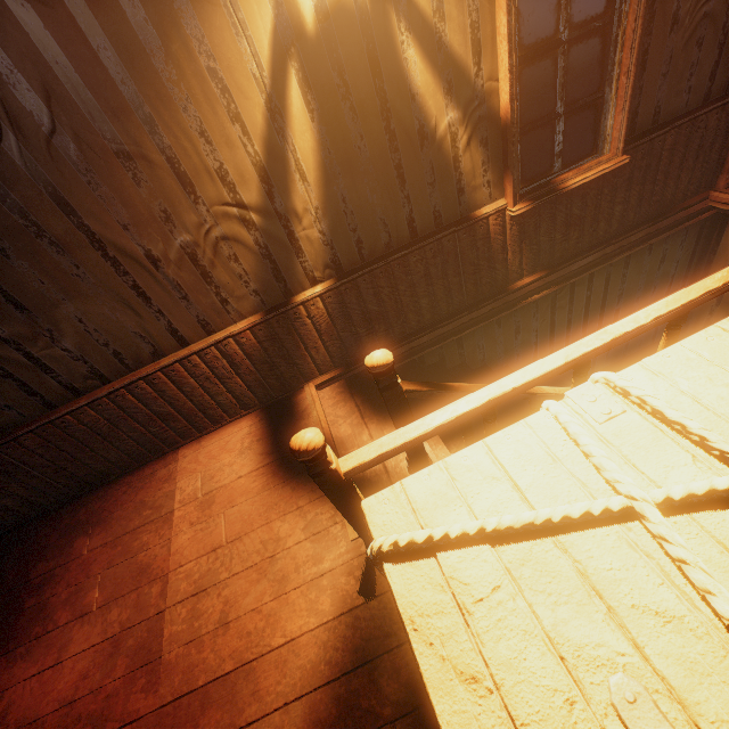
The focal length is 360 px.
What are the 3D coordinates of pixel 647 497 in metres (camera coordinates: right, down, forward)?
(0.87, 0.41, 1.12)

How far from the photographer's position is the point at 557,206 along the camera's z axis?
124 inches

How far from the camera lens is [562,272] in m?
3.55

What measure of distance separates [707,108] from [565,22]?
1.69 meters

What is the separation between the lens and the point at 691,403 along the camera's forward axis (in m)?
1.34

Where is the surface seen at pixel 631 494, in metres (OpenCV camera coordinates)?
(0.84, 0.41, 1.14)

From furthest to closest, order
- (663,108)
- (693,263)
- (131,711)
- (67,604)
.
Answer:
(693,263)
(663,108)
(67,604)
(131,711)

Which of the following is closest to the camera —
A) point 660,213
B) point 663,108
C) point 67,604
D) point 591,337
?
point 591,337

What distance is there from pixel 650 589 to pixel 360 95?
273 cm

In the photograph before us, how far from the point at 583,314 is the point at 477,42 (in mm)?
2980

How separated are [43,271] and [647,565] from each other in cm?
328

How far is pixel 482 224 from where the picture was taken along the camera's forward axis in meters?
3.02

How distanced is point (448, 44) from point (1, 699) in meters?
4.91

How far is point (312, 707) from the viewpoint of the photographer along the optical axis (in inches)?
70.1

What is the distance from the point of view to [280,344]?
10.1 feet

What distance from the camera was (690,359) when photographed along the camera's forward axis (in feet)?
4.79

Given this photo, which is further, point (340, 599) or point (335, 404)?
point (335, 404)

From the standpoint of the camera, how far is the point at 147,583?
2516 millimetres

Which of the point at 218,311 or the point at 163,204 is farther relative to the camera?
the point at 218,311

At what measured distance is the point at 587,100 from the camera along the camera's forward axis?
274 centimetres

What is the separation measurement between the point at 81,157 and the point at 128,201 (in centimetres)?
28

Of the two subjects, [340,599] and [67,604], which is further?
[67,604]

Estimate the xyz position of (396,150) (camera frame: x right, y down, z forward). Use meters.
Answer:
(0.22, -1.47, 2.51)
